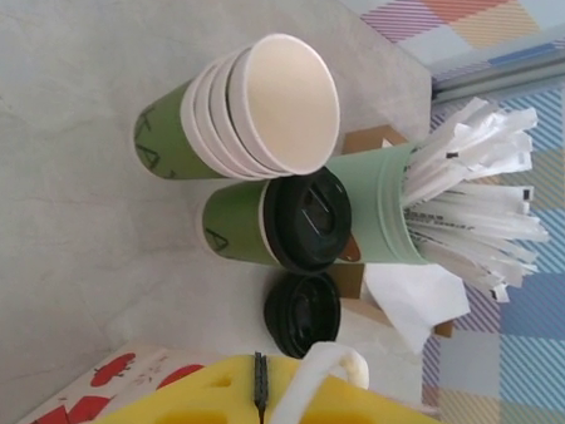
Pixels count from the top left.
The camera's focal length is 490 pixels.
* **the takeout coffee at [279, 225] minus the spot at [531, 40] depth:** -12.8 inches
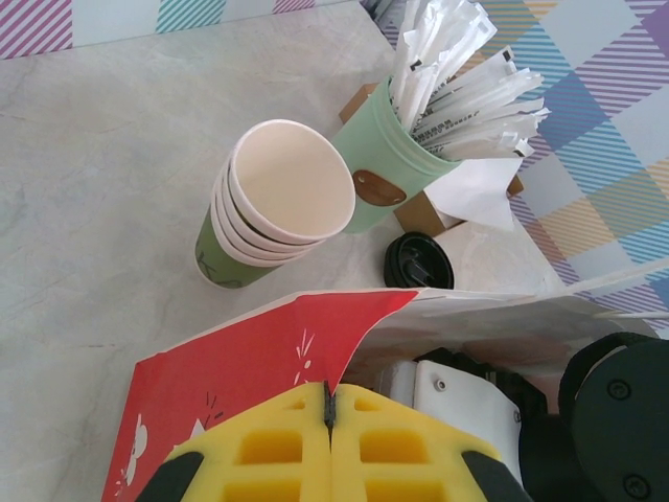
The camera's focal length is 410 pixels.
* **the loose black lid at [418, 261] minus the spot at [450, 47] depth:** 7.2 inches
